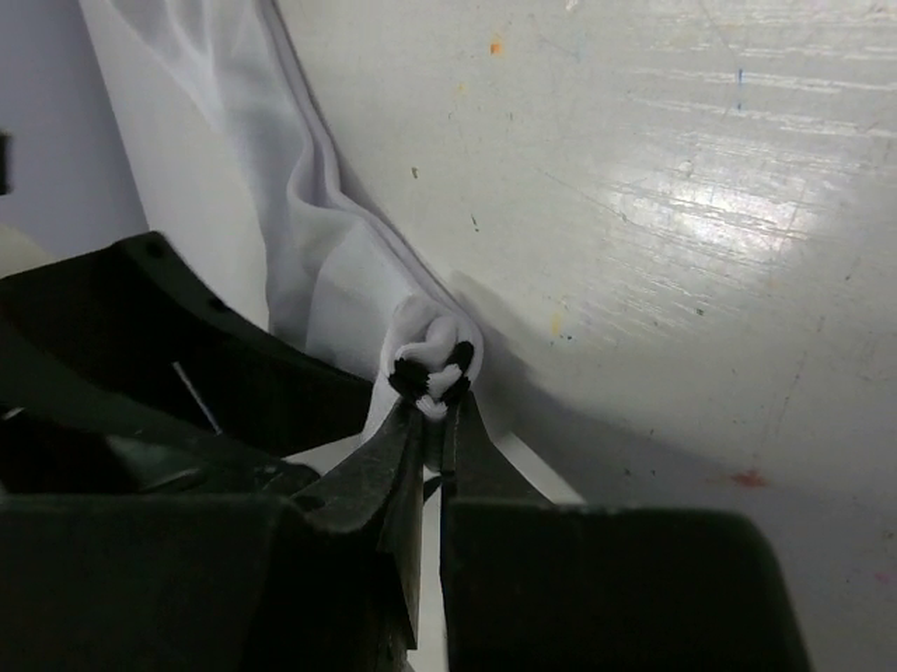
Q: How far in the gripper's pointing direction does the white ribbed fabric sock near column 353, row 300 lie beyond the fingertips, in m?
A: 0.040
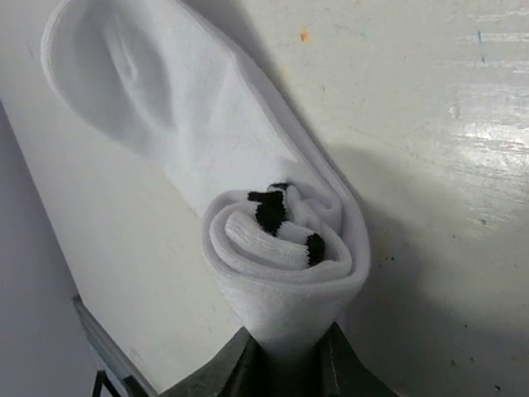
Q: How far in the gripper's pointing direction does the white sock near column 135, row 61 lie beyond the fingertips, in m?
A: 0.076
